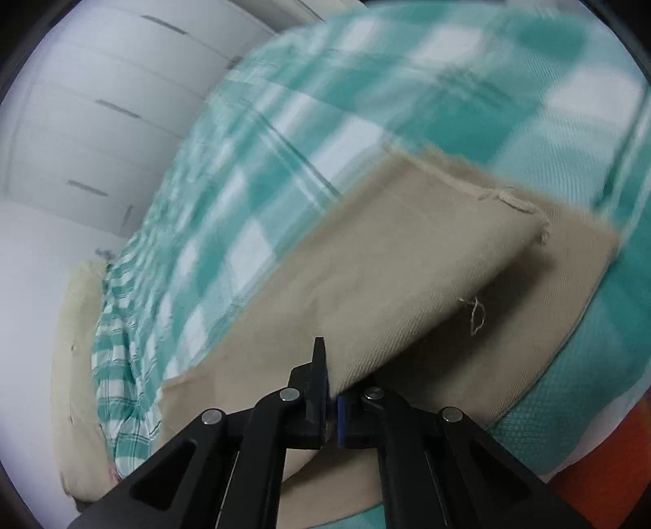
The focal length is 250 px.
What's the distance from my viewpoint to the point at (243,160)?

About 37.6 centimetres

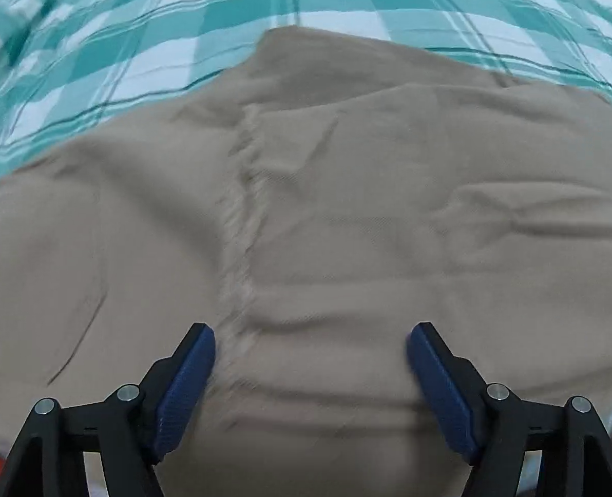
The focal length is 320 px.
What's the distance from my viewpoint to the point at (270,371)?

About 11.1 centimetres

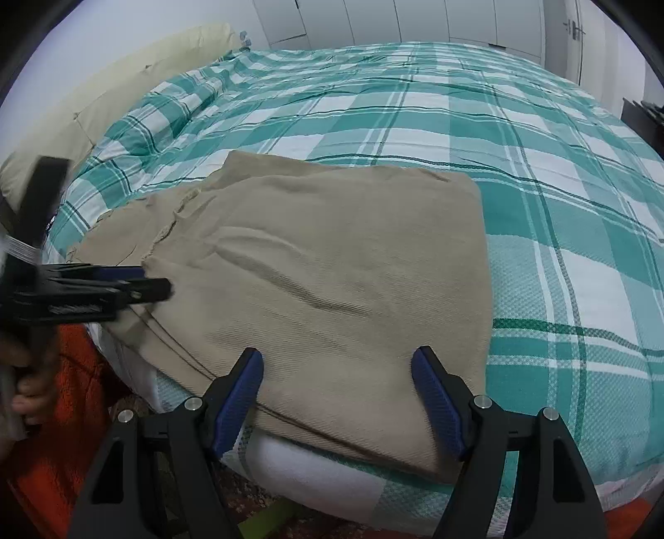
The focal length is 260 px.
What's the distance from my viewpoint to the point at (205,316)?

About 15.0 centimetres

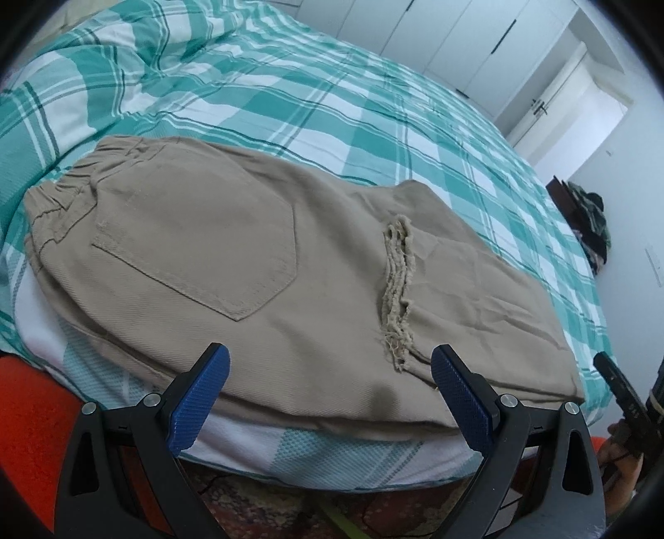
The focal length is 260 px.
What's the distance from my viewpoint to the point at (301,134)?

About 30.9 centimetres

